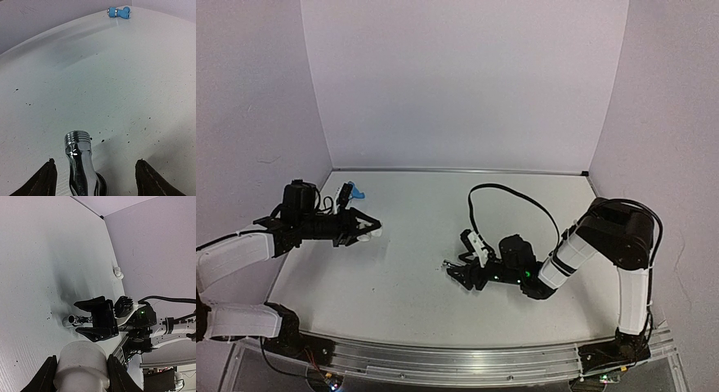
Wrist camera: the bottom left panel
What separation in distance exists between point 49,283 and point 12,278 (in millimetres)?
100

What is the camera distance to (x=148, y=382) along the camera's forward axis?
4.113ft

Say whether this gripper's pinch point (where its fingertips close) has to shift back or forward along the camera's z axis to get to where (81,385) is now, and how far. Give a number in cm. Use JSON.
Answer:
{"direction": "back", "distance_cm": 3.0}

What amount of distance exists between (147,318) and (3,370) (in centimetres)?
34.2

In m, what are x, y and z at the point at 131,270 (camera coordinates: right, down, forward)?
(0.208, -0.145, 0.832)

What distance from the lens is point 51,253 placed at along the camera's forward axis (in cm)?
34.5

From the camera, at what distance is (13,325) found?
0.713 feet

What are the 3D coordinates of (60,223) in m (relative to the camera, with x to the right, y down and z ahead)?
(-0.118, -0.234, 0.408)

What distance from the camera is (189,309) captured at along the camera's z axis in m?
0.700

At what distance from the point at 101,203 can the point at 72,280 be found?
0.572 metres

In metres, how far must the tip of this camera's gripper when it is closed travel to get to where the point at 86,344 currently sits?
0.014

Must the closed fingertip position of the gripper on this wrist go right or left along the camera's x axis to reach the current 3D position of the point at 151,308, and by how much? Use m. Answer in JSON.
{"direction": "right", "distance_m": 0.164}

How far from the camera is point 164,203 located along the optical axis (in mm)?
669

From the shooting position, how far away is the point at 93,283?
1.700 feet

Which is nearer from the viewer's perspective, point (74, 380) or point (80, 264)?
point (74, 380)

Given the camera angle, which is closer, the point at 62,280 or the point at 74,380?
the point at 74,380

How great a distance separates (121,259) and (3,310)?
0.762 m

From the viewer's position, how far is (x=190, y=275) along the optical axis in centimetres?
67.7

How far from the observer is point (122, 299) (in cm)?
30.1

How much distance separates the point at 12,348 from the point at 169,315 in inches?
31.69

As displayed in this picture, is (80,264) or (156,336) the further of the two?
(156,336)

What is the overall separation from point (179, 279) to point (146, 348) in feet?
1.400

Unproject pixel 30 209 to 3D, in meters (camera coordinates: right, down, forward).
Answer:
(-0.177, -0.228, 0.294)

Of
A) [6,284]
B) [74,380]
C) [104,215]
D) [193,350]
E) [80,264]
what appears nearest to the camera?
[74,380]

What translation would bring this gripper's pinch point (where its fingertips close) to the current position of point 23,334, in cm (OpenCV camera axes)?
(-13.2, 2.8, 13.7)

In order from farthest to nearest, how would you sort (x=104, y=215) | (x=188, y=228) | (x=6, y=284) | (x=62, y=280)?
(x=104, y=215)
(x=188, y=228)
(x=62, y=280)
(x=6, y=284)

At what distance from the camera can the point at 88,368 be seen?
0.073 metres
